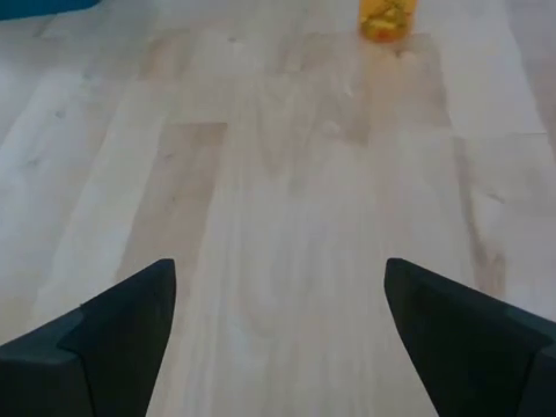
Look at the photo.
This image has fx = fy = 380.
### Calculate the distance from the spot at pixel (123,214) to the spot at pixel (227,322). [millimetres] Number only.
100

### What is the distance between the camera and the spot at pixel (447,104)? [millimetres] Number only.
239

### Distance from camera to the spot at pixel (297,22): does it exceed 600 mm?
No

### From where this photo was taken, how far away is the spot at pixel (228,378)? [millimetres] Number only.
171

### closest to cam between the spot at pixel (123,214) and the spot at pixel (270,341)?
spot at pixel (270,341)

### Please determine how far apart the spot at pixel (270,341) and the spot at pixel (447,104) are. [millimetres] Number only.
177

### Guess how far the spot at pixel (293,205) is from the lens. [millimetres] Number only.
216

